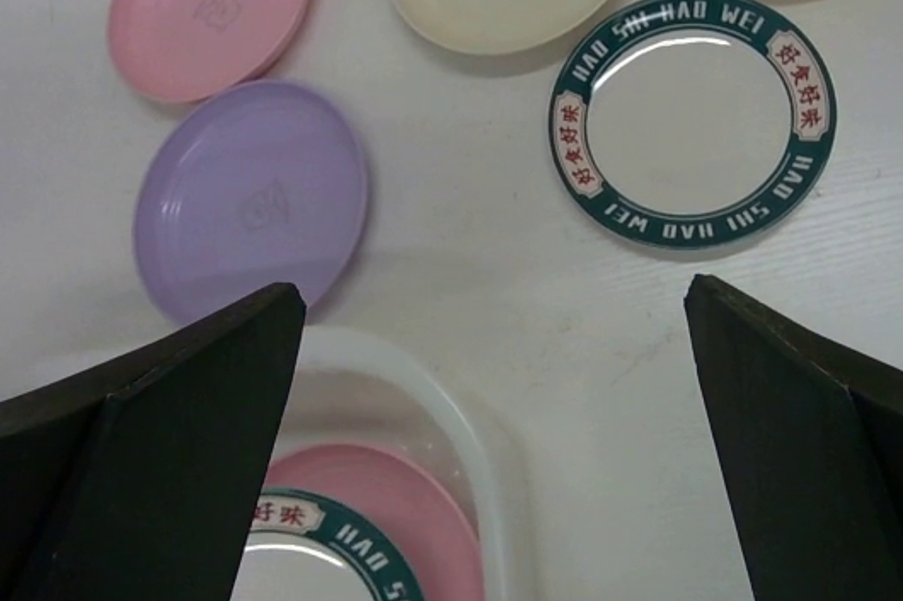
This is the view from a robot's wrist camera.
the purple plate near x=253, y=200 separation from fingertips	16.6 inches
